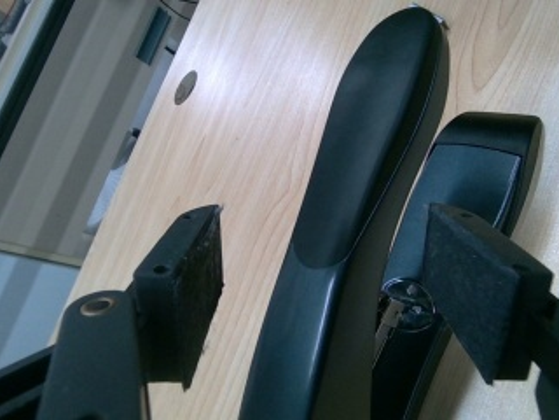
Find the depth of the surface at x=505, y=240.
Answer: 79 mm
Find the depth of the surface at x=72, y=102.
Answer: 1341 mm
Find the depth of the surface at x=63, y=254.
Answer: 1396 mm
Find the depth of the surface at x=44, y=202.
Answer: 1333 mm
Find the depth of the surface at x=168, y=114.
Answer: 503 mm
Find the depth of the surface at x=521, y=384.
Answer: 155 mm
